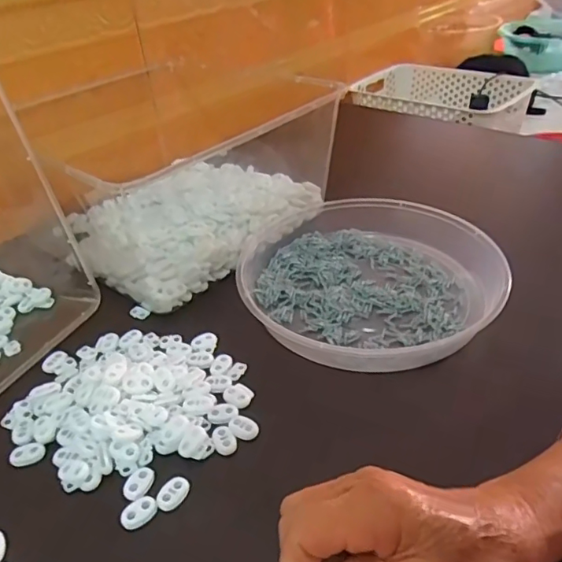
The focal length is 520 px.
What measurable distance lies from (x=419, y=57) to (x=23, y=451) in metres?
1.477

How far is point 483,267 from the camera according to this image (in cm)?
48.5

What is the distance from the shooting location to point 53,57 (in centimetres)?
61.0

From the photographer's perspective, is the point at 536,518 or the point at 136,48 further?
the point at 136,48

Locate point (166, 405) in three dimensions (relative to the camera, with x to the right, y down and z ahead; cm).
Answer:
(-8.4, 9.1, 38.0)

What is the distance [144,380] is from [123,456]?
0.061m

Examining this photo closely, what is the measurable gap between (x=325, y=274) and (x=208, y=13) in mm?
457

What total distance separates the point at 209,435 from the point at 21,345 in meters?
0.207

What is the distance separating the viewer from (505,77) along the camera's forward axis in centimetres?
99.1

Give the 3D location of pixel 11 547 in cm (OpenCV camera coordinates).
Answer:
(-16.1, 15.9, 31.0)

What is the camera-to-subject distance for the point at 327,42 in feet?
3.454

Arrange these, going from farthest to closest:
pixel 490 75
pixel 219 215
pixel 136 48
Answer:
pixel 490 75 → pixel 136 48 → pixel 219 215

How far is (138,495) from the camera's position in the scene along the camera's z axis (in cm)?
32.9

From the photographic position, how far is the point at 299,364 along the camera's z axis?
16.34 inches

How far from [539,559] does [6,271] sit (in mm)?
508

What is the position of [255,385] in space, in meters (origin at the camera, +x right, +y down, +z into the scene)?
(-0.020, 0.081, 0.401)

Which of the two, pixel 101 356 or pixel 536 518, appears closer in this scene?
pixel 536 518

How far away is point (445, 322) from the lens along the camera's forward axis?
442 millimetres

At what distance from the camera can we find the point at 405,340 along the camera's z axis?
1.417 ft

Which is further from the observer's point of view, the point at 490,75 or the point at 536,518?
the point at 490,75

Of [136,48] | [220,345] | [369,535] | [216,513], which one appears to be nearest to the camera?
[369,535]

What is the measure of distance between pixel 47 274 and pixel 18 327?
73 mm

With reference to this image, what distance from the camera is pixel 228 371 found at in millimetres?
415
